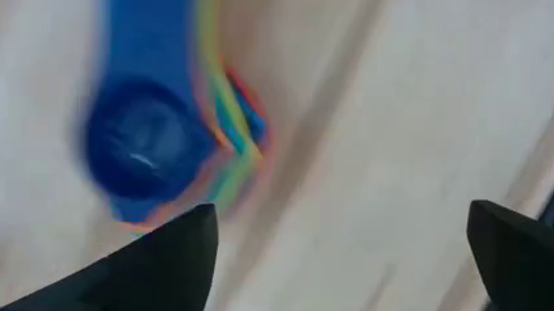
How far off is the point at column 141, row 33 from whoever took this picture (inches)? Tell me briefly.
The depth of the point at column 141, row 33 is 6.4 inches.

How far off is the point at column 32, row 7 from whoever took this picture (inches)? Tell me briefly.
The depth of the point at column 32, row 7 is 9.3 inches.

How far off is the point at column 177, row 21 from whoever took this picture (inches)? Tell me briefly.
The depth of the point at column 177, row 21 is 6.3 inches.

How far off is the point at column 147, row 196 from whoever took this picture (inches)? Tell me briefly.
The depth of the point at column 147, row 196 is 6.8 inches.

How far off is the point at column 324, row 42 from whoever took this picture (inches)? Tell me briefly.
The depth of the point at column 324, row 42 is 8.8 inches.

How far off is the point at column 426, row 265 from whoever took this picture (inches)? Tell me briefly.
The depth of the point at column 426, row 265 is 9.4 inches.

